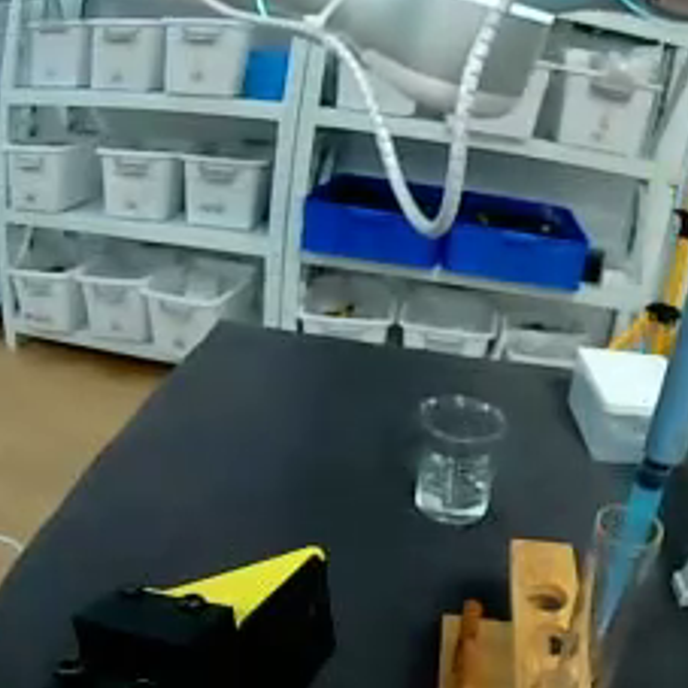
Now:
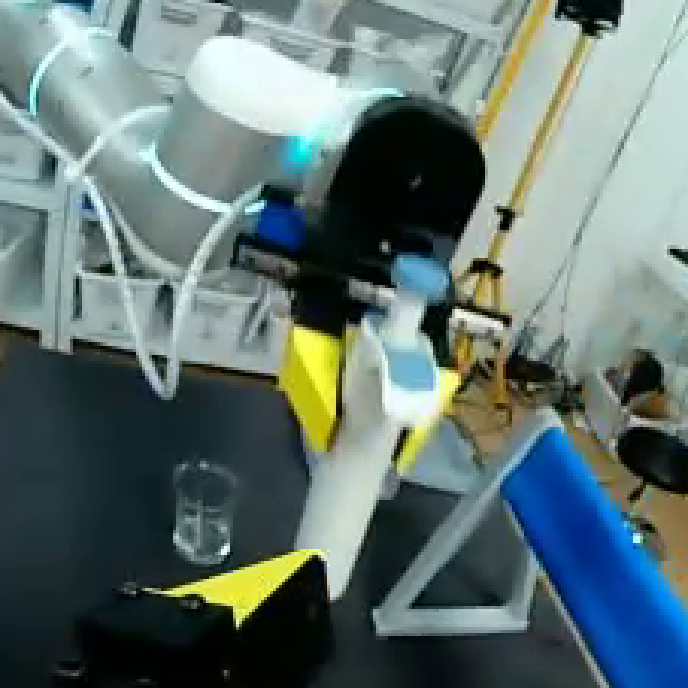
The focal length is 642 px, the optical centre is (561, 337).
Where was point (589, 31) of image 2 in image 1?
out of view
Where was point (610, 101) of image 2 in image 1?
out of view
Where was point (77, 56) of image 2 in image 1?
out of view
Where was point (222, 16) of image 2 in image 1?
hidden
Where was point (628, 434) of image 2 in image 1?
out of view
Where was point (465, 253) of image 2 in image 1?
out of view
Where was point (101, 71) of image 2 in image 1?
out of view
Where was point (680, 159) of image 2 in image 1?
out of view
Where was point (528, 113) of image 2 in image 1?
out of view
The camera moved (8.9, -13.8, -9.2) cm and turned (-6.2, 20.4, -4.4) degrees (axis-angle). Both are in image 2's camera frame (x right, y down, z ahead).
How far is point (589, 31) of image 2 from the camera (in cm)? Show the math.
In image 1: out of view, so can't triangulate
Depth by eye ~ 195.7 cm
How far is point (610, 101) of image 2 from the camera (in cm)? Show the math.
In image 1: out of view, so can't triangulate
Depth by eye ~ 258.7 cm
